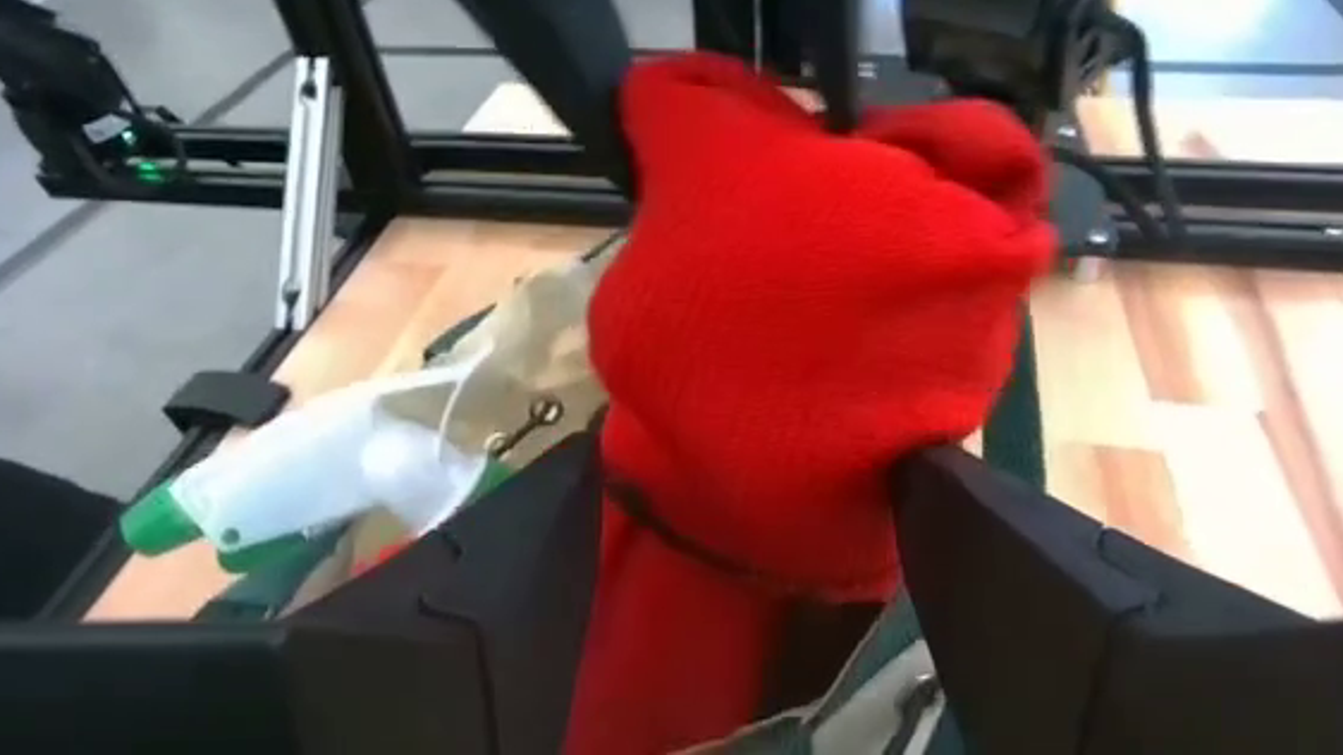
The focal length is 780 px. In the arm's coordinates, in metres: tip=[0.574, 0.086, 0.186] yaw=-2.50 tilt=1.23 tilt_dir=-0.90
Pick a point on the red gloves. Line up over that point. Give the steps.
Red gloves: pixel (794, 304)
Going straight down, the gripper lands at: (754, 461)
Error right in the image ≈ 0.006 m
Error up in the image ≈ 0.004 m
Image right, in the arm's axes = (cos(yaw), sin(yaw)) = (cos(-2.50), sin(-2.50)) = (-0.801, -0.598)
Image up, in the arm's axes = (-sin(yaw), cos(yaw)) = (0.598, -0.801)
Move = error right × image right + error up × image up = 0.006 × (-0.801, -0.598) + 0.004 × (0.598, -0.801) = (-0.002, -0.007) m
Target = tip + move = (0.574, 0.086) + (-0.002, -0.007) = (0.572, 0.079) m
Distance to move = √((-0.002)² + (-0.007)²) = 0.007 m
Already lined up (within 0.02 m)? 0.007 < 0.02, so yes
